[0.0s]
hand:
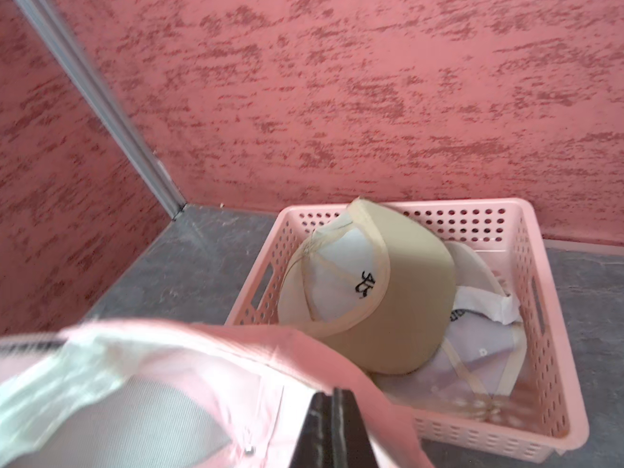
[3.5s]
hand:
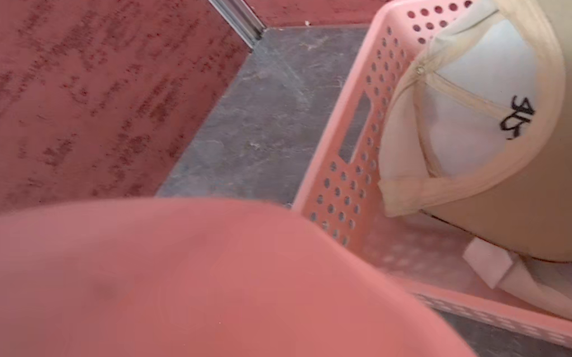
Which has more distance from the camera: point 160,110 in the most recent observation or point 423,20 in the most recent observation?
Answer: Point 160,110 in the most recent observation
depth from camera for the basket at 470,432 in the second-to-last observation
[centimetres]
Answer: 26.3 centimetres
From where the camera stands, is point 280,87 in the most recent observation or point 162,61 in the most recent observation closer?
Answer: Point 280,87 in the most recent observation
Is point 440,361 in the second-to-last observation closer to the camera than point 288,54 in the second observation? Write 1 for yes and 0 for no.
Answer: 1
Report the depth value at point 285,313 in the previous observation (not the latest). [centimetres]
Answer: 41.9 centimetres
